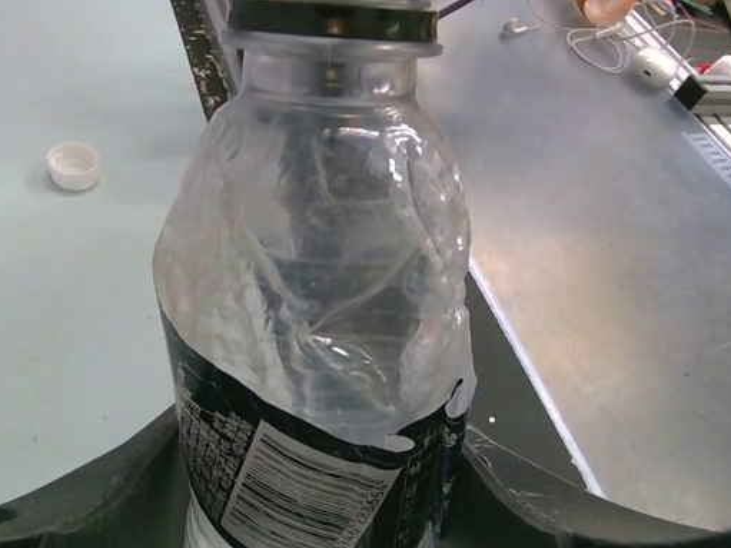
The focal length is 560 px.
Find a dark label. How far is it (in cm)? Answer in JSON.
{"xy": [312, 505], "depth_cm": 9.6}
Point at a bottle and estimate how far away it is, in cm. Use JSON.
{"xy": [309, 262], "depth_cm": 8.2}
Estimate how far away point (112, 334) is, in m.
0.32
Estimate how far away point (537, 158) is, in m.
0.50
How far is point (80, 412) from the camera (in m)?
0.29
